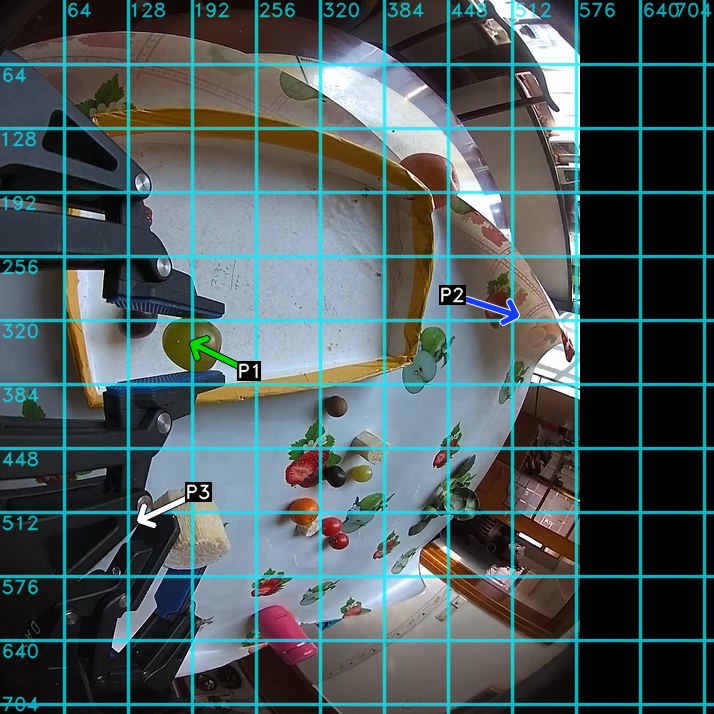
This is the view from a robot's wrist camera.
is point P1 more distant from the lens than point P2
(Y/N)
N
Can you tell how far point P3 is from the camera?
6 cm
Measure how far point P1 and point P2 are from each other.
49 cm
